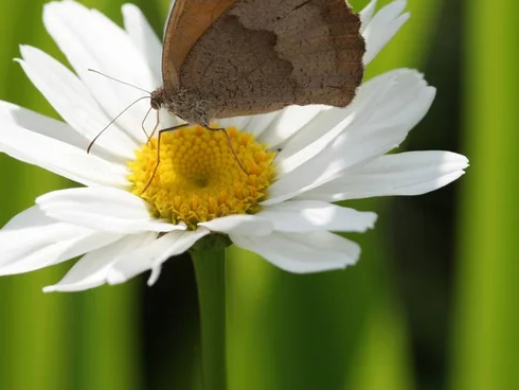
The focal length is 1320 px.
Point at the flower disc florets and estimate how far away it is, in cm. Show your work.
Location: (201, 174)
Edges: (129, 178), (273, 170)
Span in the image = sqrt((273 - 129)^2 + (178 - 170)^2) = 144 px
Real span ≈ 1.7 cm
Distance from the camera = focal length * real span / span in the image = 1320 * 1.7 / 144 = 15.6 cm
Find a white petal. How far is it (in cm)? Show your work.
Location: (357, 136)
Edges: (262, 204), (425, 83)
Span in the image = sqrt((425 - 262)^2 + (204 - 83)^2) = 203 px
Real span ≈ 2.2 cm
Distance from the camera = focal length * real span / span in the image = 1320 * 2.2 / 203 = 14.3 cm
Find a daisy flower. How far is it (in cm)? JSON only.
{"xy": [191, 160], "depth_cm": 15.4}
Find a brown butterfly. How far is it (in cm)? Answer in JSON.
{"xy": [258, 28], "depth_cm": 15.1}
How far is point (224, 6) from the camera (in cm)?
15.0
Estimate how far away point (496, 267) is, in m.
0.167
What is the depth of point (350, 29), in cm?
14.5
